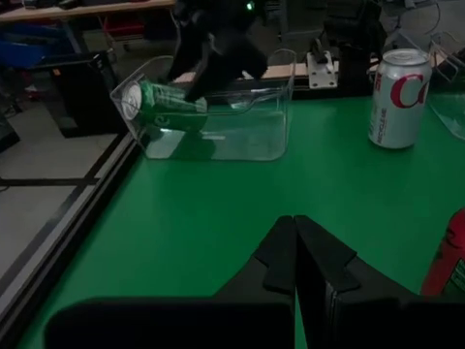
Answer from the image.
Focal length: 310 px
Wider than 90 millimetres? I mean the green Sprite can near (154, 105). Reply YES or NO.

NO

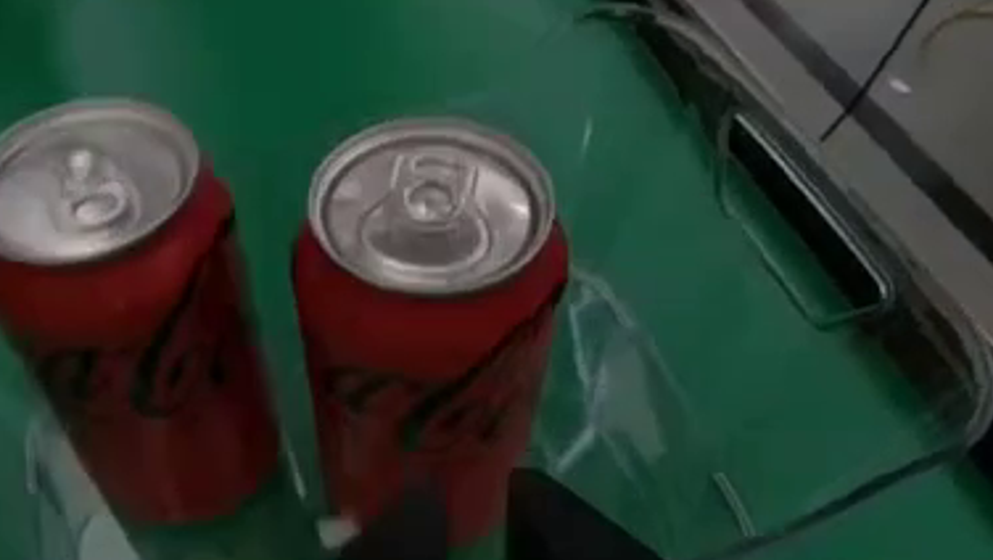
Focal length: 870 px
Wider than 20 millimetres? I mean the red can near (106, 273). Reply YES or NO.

YES

